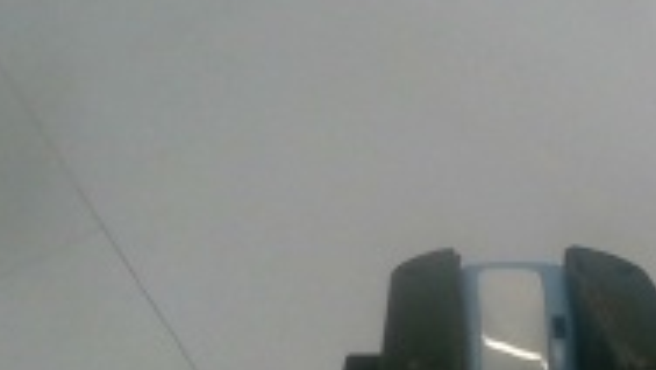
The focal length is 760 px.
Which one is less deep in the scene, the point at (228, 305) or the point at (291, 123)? the point at (228, 305)
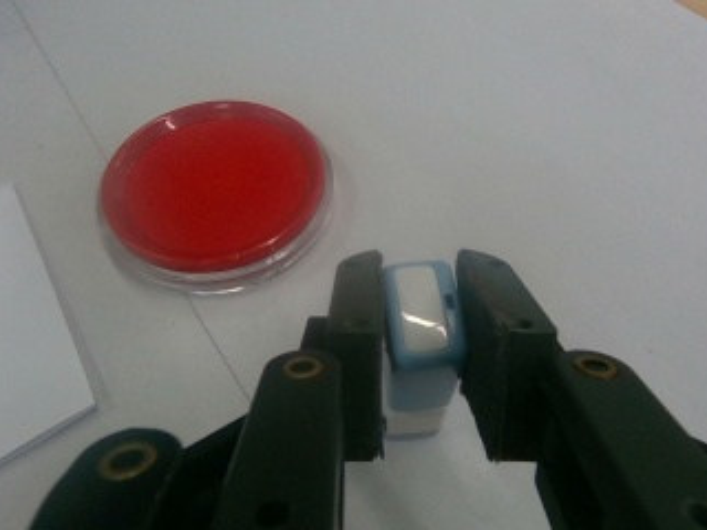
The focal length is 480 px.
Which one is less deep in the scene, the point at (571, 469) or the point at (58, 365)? the point at (571, 469)
